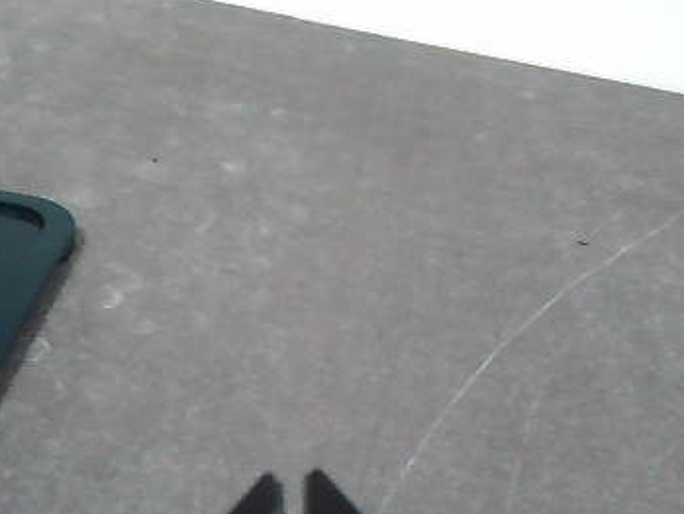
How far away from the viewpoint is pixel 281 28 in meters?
0.672

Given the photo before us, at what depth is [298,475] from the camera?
284 mm

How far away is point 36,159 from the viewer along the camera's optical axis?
42.5cm

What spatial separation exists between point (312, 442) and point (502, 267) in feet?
0.550

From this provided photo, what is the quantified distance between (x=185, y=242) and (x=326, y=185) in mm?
103

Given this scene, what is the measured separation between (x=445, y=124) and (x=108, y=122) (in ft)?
0.711

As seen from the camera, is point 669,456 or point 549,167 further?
point 549,167

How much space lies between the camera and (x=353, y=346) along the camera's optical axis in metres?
0.351

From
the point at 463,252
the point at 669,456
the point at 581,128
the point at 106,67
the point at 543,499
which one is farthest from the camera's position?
the point at 581,128

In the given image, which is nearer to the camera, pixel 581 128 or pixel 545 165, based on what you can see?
pixel 545 165

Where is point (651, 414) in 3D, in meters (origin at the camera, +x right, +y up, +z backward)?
(0.121, -0.062, -0.355)

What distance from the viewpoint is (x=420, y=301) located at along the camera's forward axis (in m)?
0.389

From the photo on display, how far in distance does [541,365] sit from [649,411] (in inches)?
1.73

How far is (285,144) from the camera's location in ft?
1.637

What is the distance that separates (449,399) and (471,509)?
2.12 inches

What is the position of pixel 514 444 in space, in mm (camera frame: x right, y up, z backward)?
(62, -68, -321)

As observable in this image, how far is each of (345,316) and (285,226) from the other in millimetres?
72

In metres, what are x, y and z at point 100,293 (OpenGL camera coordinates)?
(-0.096, -0.014, -0.345)

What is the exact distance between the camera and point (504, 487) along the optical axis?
30.1cm

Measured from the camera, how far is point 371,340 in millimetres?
357

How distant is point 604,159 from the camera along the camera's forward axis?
0.577m

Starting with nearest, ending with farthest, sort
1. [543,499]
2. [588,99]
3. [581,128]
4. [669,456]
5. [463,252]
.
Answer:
[543,499] → [669,456] → [463,252] → [581,128] → [588,99]

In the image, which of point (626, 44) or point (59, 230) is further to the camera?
point (626, 44)
